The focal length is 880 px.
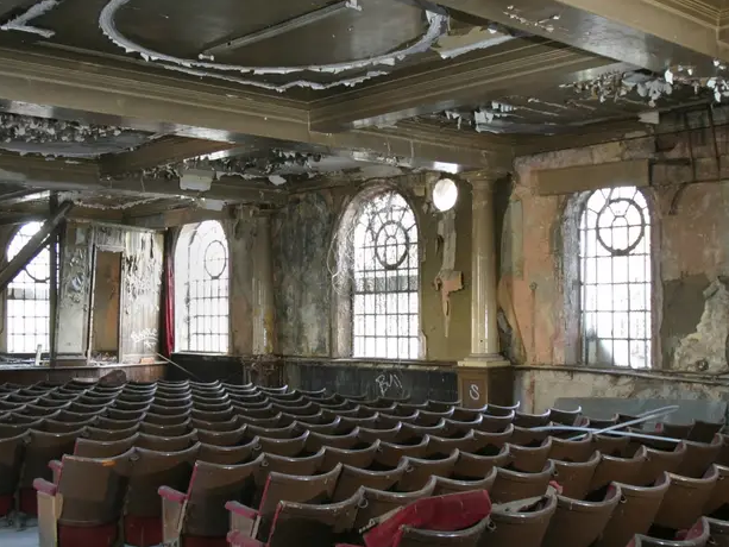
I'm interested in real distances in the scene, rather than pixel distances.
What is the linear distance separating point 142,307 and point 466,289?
6.59 m

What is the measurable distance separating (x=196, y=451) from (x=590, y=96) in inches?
202

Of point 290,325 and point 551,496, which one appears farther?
point 290,325

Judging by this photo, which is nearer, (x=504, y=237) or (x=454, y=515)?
(x=454, y=515)

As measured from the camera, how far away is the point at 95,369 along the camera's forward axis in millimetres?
13628

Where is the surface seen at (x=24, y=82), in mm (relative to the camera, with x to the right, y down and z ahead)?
(-2550, -1431, 6532)

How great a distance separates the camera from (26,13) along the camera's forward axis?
5.57 meters

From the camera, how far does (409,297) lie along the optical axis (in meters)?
12.3

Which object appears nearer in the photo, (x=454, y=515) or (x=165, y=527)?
(x=454, y=515)

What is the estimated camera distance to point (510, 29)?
5.68 metres

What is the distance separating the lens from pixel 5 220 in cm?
1466

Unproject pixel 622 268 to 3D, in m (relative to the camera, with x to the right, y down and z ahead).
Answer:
(2.88, -0.05, 10.13)

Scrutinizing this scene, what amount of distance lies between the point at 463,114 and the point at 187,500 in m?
5.58

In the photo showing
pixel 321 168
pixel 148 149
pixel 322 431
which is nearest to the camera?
pixel 322 431

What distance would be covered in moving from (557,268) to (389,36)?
4915 mm

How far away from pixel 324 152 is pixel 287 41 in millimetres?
2625

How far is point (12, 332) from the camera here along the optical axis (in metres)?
15.6

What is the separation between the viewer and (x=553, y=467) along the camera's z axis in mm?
4769

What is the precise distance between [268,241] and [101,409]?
6496 mm

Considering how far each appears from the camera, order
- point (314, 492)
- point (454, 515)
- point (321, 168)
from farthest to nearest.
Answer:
point (321, 168) → point (314, 492) → point (454, 515)

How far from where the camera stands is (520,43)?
6.50 meters

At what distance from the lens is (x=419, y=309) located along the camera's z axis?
39.5 feet

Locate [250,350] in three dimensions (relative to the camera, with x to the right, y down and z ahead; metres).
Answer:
(-1.85, 1.24, 14.15)
